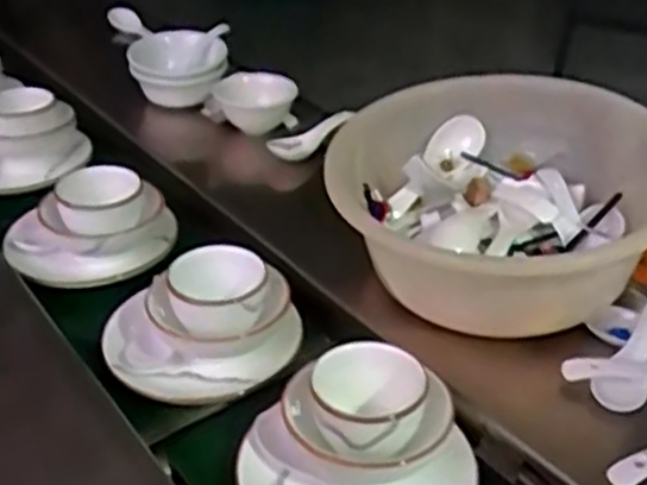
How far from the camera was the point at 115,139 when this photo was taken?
990 mm

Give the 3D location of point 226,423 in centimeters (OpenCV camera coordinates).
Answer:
(-6.9, 12.9, 60.0)

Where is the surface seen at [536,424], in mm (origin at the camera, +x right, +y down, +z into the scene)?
(152, 130, 595)

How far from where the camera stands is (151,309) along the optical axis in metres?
0.637

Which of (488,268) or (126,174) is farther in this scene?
(126,174)

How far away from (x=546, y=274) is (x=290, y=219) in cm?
41.6

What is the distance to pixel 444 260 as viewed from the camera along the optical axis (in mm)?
566

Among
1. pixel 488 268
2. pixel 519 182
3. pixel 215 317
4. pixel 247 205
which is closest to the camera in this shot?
pixel 488 268

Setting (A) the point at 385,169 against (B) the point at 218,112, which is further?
(B) the point at 218,112

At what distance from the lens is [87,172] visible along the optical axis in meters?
0.777

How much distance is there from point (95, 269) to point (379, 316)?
0.260m

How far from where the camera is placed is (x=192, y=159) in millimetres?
1008

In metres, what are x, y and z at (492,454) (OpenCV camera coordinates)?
(0.114, 0.143, 0.565)

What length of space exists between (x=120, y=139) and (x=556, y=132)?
0.501 m

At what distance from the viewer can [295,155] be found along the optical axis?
896 millimetres

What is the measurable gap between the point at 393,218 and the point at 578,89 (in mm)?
190

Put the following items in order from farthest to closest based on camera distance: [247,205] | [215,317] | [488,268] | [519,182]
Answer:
1. [247,205]
2. [519,182]
3. [215,317]
4. [488,268]

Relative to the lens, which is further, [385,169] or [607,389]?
[385,169]

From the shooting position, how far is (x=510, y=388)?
24.27 inches

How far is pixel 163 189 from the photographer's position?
2.635 ft

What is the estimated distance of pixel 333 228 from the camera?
2.908ft

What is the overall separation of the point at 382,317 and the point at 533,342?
12.8cm

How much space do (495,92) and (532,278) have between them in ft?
0.813
